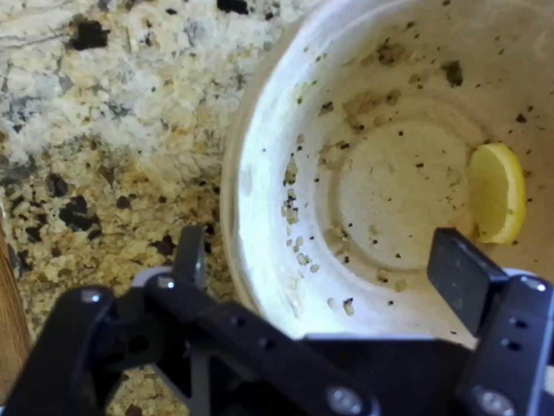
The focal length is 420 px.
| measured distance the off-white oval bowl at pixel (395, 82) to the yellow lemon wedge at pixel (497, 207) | 8.3 cm |
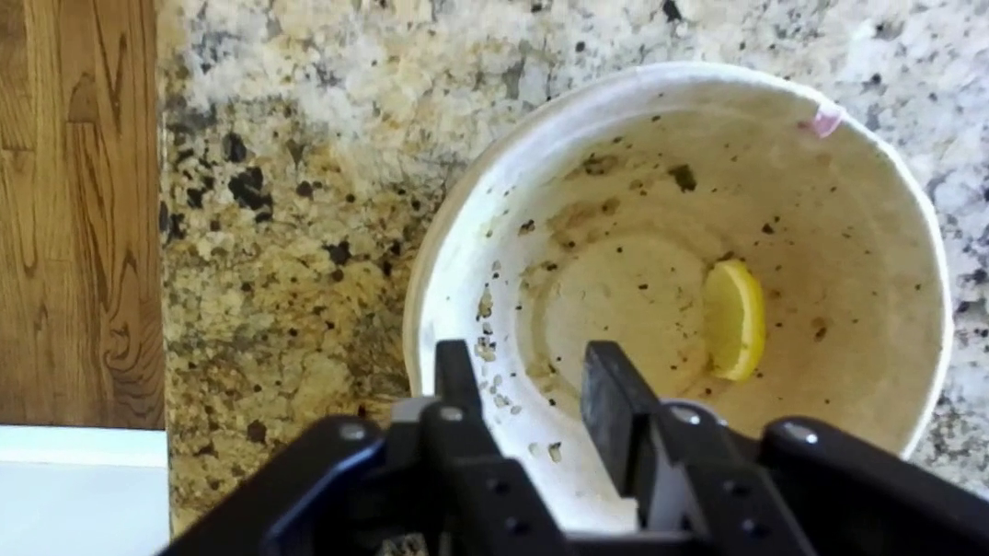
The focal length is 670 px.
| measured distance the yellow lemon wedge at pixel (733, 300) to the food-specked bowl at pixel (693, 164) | 6.2 cm |
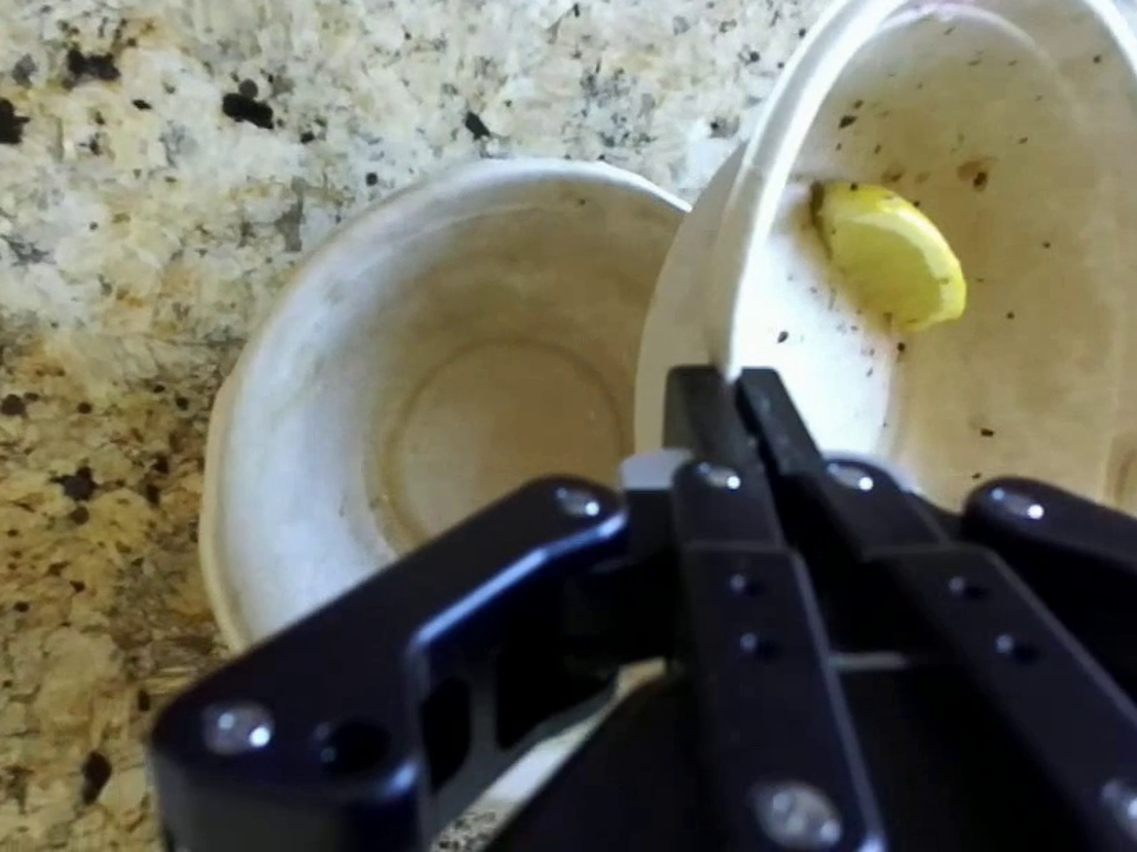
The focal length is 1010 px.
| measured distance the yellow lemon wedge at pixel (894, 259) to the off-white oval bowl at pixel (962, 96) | 3.9 cm |
